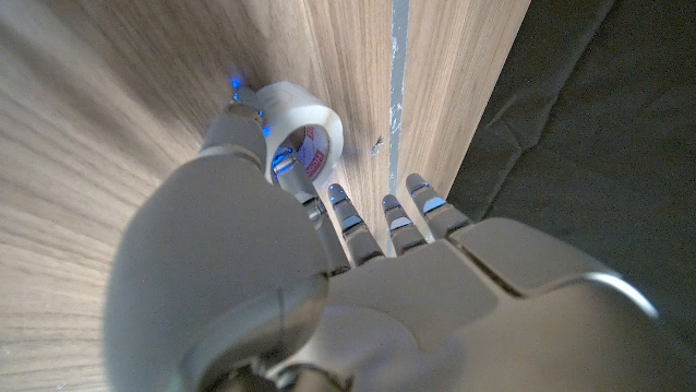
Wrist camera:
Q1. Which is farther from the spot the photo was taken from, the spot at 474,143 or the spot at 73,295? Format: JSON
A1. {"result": "spot at 474,143"}

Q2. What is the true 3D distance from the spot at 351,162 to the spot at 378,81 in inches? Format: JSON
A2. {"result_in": 2.8}

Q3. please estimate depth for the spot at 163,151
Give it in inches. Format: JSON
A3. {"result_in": 4.6}

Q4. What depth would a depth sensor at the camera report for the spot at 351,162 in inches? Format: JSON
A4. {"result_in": 9.6}

